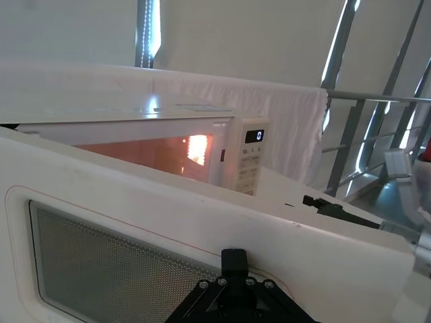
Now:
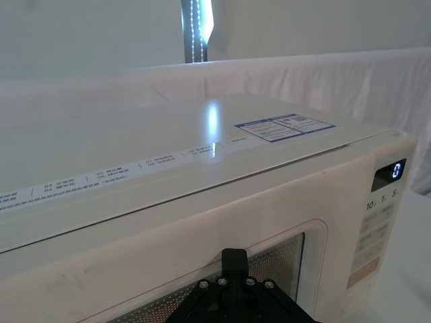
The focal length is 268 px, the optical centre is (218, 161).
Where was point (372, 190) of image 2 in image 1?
[245, 142]
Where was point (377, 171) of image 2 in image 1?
[247, 131]
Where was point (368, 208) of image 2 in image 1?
[243, 153]
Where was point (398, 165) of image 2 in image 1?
[259, 132]
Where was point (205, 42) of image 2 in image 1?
[152, 56]
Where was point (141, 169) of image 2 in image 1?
[126, 110]
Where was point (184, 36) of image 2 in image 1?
[136, 48]
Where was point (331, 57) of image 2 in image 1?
[243, 81]
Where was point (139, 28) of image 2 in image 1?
[101, 36]
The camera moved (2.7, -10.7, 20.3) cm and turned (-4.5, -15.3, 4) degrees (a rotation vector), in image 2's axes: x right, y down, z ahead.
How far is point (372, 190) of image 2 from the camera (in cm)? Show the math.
Match in image 1: (245, 142)
Lens distortion: small
Corrected for the turn = (245, 142) rotated by (4.5, 15.3, -4) degrees = (319, 114)
Disparity in y = 114 - 190 = -76 px
Pixels from centre = 114 - 161 = -47 px
Depth = (focal length * move down - pixels from centre * move ahead) / disparity = (268 * (-10.7) - (-47) * 20.3) / (-76) = (-2867.6 - (-954.1)) / (-76) = -1913.5 / (-76) = 25.2 cm
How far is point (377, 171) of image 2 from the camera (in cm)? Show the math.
Match in image 1: (247, 131)
Lens distortion: small
Corrected for the turn = (247, 131) rotated by (4.5, 15.3, -4) degrees = (321, 102)
Disparity in y = 102 - 171 = -69 px
Pixels from centre = 102 - 161 = -59 px
Depth = (focal length * move down - pixels from centre * move ahead) / disparity = (268 * (-10.7) - (-59) * 20.3) / (-69) = (-2867.6 - (-1197.7)) / (-69) = -1669.9 / (-69) = 24.2 cm
